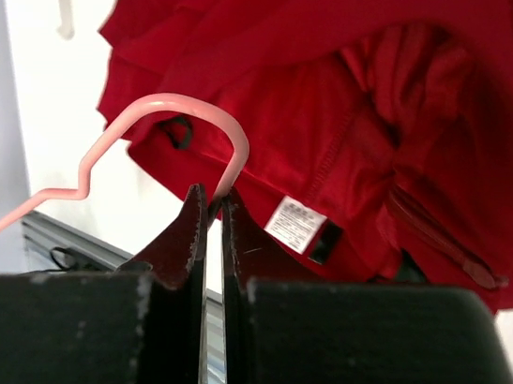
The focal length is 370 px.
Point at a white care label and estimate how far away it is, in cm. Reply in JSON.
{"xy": [294, 224], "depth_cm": 25.6}
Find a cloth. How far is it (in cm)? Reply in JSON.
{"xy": [361, 72], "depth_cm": 21.1}
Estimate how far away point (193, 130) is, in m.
0.28
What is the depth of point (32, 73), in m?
0.65
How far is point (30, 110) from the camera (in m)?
0.68
